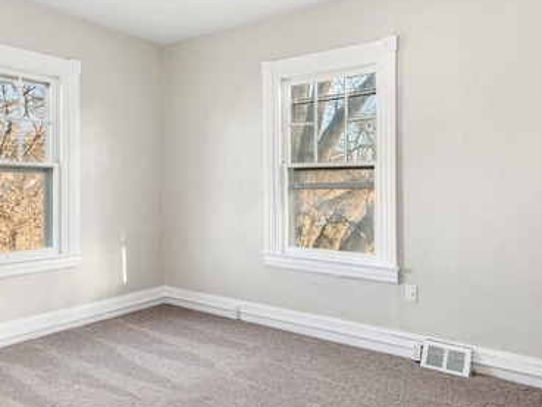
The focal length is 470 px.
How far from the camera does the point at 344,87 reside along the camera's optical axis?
3629 millimetres

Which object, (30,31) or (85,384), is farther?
(30,31)

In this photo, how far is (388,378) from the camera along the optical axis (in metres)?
3.01

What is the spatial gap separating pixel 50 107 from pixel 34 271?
1310 millimetres

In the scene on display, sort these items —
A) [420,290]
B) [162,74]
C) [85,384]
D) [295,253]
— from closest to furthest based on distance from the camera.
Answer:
[85,384] → [420,290] → [295,253] → [162,74]

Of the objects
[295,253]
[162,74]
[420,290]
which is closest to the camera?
[420,290]

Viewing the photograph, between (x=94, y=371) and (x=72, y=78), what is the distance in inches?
89.8

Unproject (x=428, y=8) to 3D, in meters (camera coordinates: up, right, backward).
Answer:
(1.32, 1.06, -3.17)

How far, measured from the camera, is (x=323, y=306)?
12.2 ft

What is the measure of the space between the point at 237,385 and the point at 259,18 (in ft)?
9.35

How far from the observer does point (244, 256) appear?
4.15 m

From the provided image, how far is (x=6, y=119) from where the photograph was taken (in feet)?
11.3

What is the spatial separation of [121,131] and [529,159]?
322cm

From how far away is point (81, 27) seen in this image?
3821 mm

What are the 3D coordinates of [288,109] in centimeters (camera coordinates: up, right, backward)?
(80, 14, -394)

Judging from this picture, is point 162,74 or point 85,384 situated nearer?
point 85,384

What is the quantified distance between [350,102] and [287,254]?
4.34 ft

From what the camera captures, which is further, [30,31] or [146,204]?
[146,204]

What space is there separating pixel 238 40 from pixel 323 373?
9.17 ft

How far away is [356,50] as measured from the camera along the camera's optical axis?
3452 millimetres

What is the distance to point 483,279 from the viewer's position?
10.0 feet

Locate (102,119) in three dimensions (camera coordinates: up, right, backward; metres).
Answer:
(0.74, -1.49, -4.03)

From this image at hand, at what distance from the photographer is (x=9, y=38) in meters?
3.34
